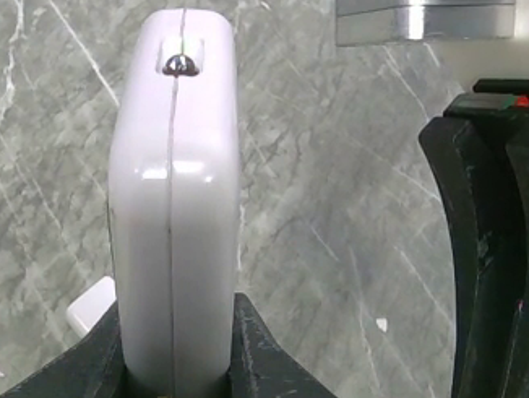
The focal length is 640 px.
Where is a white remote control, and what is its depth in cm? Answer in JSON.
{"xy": [174, 174], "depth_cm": 7.5}
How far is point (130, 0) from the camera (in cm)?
46.4
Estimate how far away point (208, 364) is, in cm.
9.4
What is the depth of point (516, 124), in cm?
18.9
